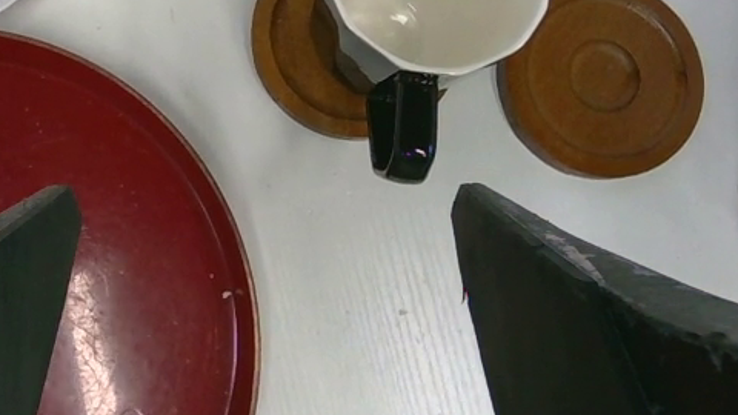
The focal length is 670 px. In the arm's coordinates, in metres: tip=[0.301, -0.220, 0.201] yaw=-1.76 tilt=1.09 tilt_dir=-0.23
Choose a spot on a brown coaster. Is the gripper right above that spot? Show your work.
Brown coaster: pixel (600, 85)
Spot straight below the gripper: (246, 231)
Offset right in the image ≈ 0.188 m
Offset up in the image ≈ 0.074 m
Image right, in the arm's axes = (cos(yaw), sin(yaw)) = (cos(-1.76), sin(-1.76)) = (-0.188, -0.982)
Image up, in the arm's axes = (-sin(yaw), cos(yaw)) = (0.982, -0.188)
Move = offset right × image right + offset up × image up = 0.188 × (-0.188, -0.982) + 0.074 × (0.982, -0.188) = (0.037, -0.199) m
Goal = tip + move = (0.301, -0.220) + (0.037, -0.199) = (0.338, -0.419) m
Distance to move = √(0.037² + (-0.199)²) = 0.202 m
Lined up (within 0.02 m)? 0.202 ≥ 0.02, so no
